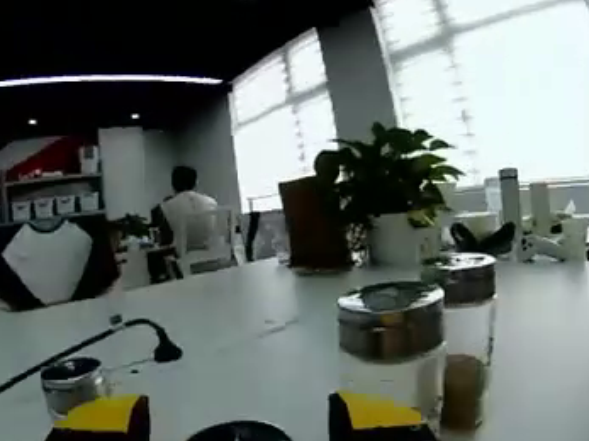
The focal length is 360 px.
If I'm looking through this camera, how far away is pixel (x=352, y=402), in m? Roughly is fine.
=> 0.1
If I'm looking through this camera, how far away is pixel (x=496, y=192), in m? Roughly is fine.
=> 1.6
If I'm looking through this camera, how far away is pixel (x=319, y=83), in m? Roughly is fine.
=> 3.3
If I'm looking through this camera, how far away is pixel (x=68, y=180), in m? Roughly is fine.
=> 4.3
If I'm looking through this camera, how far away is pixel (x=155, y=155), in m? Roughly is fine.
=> 5.3
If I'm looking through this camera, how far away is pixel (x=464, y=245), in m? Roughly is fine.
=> 0.8
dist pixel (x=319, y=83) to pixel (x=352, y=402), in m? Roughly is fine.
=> 3.5
